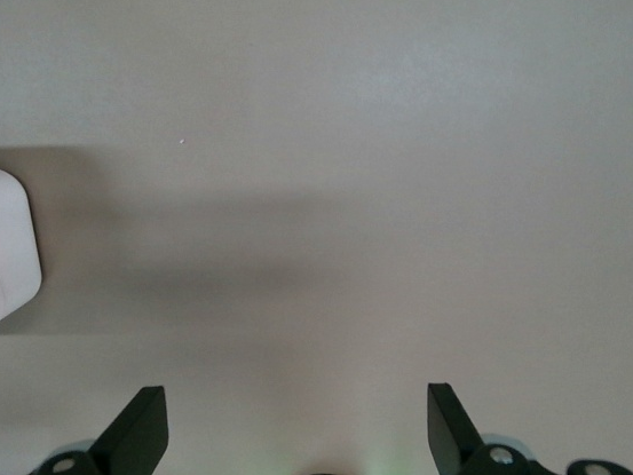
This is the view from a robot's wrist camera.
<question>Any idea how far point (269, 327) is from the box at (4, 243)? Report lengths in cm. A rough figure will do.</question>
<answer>Estimated: 35 cm.</answer>
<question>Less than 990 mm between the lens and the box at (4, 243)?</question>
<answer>yes</answer>
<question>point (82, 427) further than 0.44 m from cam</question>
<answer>yes</answer>
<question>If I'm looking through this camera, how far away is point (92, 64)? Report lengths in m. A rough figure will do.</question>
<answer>It's roughly 0.57 m from the lens.</answer>
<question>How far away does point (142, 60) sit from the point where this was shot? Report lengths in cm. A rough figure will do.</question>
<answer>Its depth is about 57 cm.</answer>
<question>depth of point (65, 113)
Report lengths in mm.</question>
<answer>592 mm, roughly.</answer>
